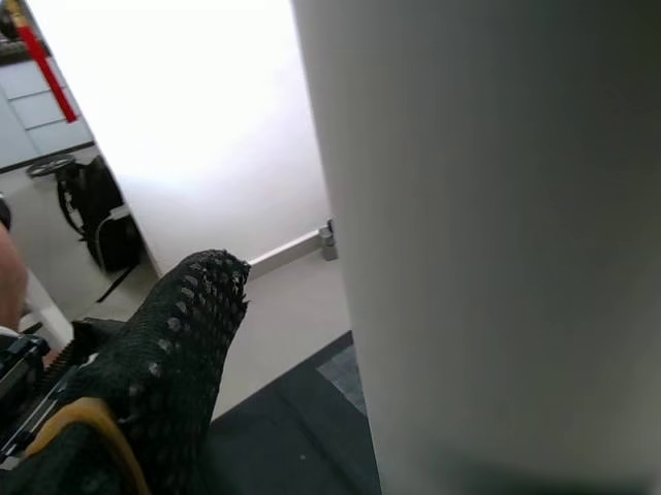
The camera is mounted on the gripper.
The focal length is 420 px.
Out of the point at x=364, y=184 and the point at x=345, y=476, the one further from the camera is the point at x=345, y=476.
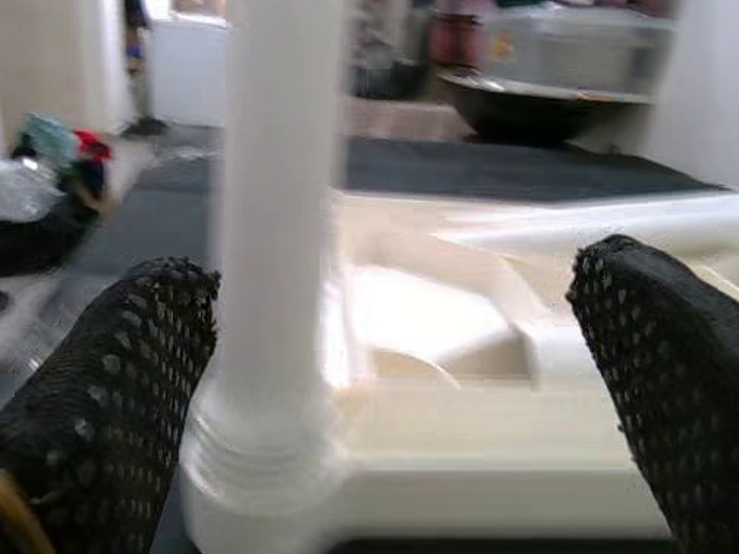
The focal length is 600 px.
Out of the point at x=261, y=82 and the point at x=162, y=367, the one further from the camera is the point at x=261, y=82.
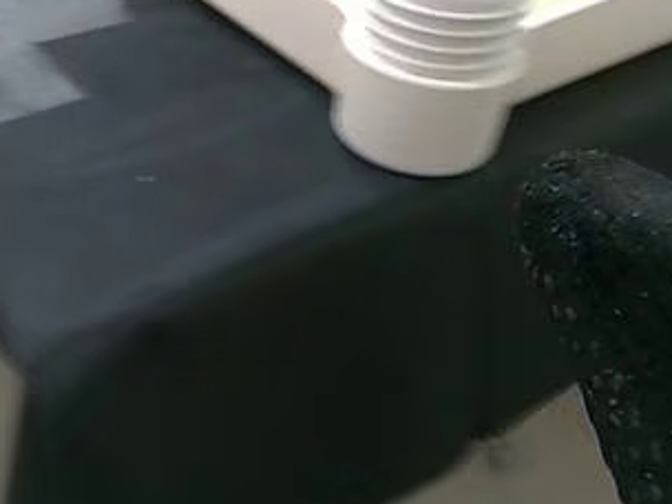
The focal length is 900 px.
Out of the point at x=250, y=244 and the point at x=642, y=259, the one further from the camera is the point at x=250, y=244.
